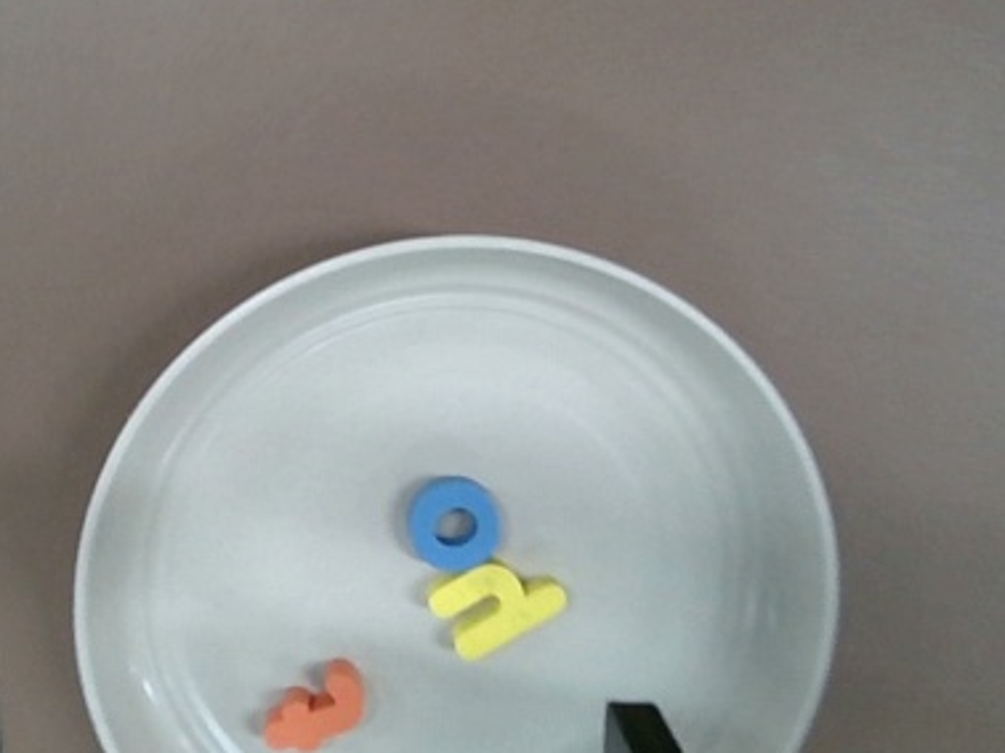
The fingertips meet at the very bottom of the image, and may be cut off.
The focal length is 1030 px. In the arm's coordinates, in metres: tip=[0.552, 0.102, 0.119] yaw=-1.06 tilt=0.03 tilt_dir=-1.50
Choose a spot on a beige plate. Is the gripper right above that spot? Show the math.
Beige plate: pixel (346, 573)
Spot straight below the gripper: (322, 515)
Offset right in the image ≈ 0.006 m
Offset up in the image ≈ -0.017 m
Image right, in the arm's axes = (cos(yaw), sin(yaw)) = (cos(-1.06), sin(-1.06)) = (0.489, -0.872)
Image up, in the arm's axes = (-sin(yaw), cos(yaw)) = (0.872, 0.489)
Move = offset right * image right + offset up * image up = 0.006 * (0.489, -0.872) + (-0.017) * (0.872, 0.489) = (-0.012, -0.014) m
Goal = tip + move = (0.552, 0.102) + (-0.012, -0.014) = (0.540, 0.088) m
Length of the move = sqrt((-0.012)^2 + (-0.014)^2) = 0.018 m
Lined up (within 0.02 m)? 0.018 < 0.02, so yes
